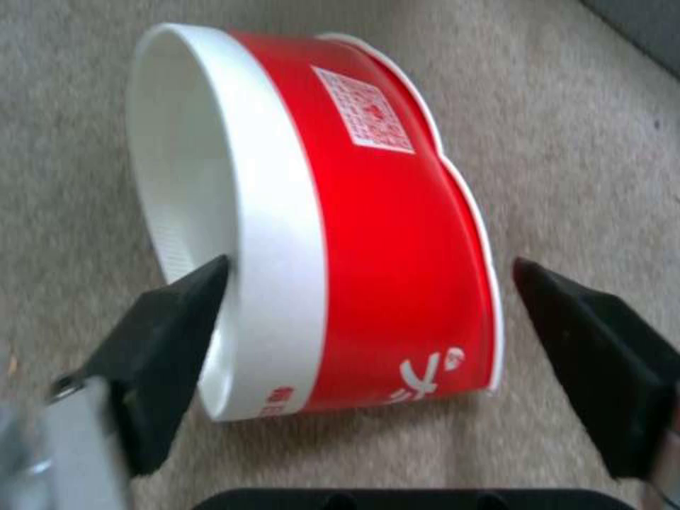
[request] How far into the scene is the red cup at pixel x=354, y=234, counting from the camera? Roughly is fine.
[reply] 118 millimeters
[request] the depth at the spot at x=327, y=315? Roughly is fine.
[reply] 115 millimeters
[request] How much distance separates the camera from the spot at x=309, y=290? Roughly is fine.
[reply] 111 millimeters
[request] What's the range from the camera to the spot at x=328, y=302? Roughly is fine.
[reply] 115 millimeters
